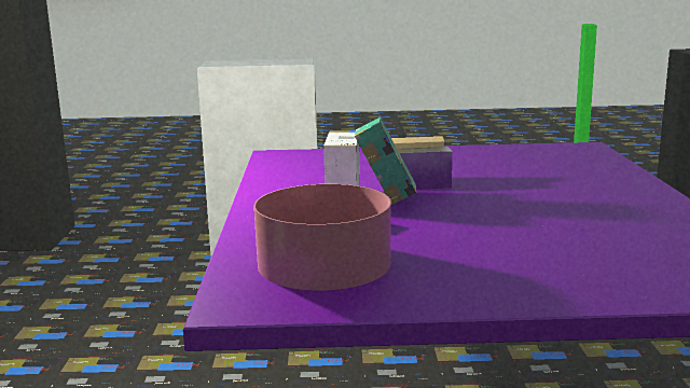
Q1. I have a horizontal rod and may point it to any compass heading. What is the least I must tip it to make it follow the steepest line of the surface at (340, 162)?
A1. 90 deg

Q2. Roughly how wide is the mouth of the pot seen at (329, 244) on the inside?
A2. 17.4 centimeters

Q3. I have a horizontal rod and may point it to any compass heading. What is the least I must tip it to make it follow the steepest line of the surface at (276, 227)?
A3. 90 deg

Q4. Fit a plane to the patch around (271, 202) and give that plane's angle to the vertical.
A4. 0 deg

